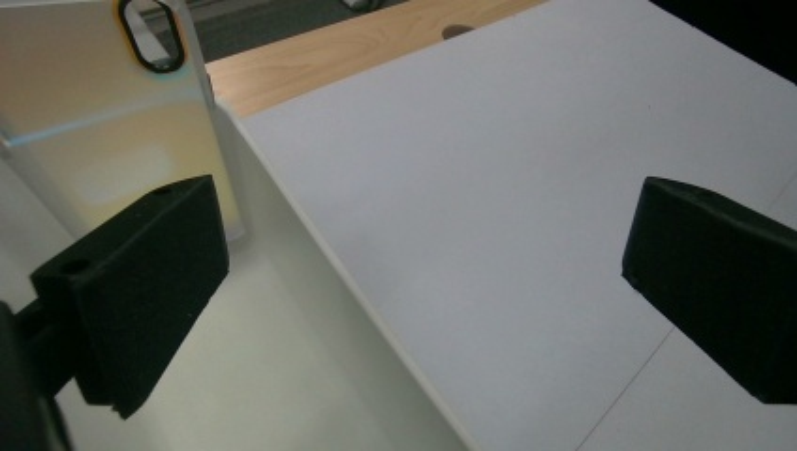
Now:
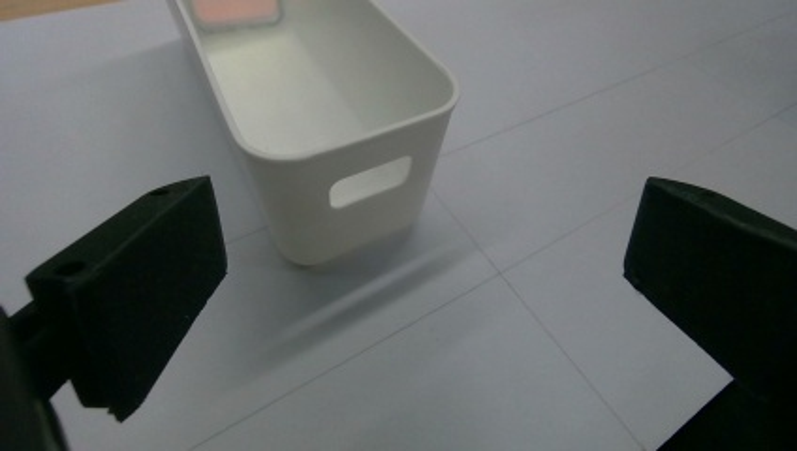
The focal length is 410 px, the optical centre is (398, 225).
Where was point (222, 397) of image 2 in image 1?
out of view
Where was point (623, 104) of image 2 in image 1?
hidden
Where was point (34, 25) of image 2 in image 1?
out of view
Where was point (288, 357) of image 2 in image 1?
out of view
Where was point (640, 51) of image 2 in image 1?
hidden
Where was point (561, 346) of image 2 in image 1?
out of view
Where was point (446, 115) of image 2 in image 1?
out of view
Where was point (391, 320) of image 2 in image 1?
out of view
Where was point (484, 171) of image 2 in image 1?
out of view
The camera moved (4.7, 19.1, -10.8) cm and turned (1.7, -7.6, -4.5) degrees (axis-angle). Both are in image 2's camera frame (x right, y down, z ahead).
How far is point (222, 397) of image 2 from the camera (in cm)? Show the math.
Same point in image 1: out of view, so can't triangulate
Estimated depth ≈ 18.7 cm
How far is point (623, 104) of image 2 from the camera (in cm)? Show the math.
Same point in image 1: hidden, so can't triangulate
Estimated depth ≈ 33.5 cm
